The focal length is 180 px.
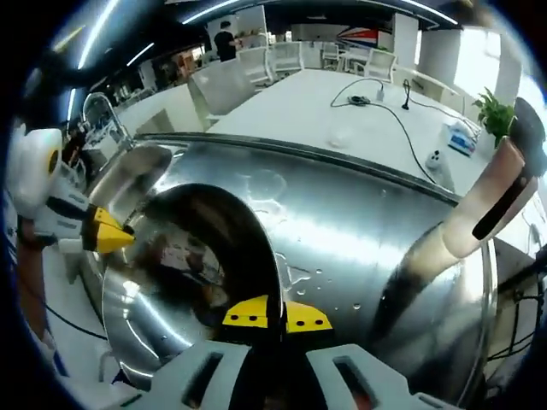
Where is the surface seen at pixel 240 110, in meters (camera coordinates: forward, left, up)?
(0.584, 0.153, 0.374)

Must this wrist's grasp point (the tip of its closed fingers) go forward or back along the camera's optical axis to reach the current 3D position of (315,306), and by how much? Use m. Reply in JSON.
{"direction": "forward", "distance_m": 0.042}

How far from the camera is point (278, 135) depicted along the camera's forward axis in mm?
445

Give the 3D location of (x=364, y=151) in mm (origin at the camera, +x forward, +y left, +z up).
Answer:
(382, -196, 142)

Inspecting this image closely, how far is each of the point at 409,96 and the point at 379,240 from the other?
1.074 meters

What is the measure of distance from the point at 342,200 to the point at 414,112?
0.727 m

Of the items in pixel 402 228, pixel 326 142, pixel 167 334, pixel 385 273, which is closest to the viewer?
pixel 167 334

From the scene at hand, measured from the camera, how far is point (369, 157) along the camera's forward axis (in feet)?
1.204

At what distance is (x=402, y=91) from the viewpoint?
0.739m

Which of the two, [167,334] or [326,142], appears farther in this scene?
[326,142]

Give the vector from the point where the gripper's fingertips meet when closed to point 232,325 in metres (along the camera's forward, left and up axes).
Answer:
(-0.056, 0.035, 0.001)

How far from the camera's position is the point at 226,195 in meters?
0.131

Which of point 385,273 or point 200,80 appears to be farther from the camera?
point 200,80

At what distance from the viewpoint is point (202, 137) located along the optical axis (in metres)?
0.390

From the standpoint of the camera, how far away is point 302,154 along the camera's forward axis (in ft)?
1.019

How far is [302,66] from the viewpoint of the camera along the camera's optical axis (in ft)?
6.857

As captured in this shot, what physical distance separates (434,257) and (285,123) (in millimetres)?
485

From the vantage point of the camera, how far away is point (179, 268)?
15.5 centimetres

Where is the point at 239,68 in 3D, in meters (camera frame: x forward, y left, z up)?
(1.064, 0.330, 1.119)

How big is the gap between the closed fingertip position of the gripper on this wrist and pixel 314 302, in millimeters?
64

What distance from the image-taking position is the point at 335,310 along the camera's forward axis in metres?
0.164

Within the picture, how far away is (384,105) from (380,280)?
0.721 metres

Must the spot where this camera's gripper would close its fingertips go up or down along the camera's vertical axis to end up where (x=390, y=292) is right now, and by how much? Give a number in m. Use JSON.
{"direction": "down", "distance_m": 0.037}

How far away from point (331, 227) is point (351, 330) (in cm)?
12.9

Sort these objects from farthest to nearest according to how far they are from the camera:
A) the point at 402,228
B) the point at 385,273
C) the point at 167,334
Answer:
the point at 402,228 → the point at 385,273 → the point at 167,334

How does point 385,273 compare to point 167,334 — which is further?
point 385,273

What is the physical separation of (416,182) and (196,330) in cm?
37.3
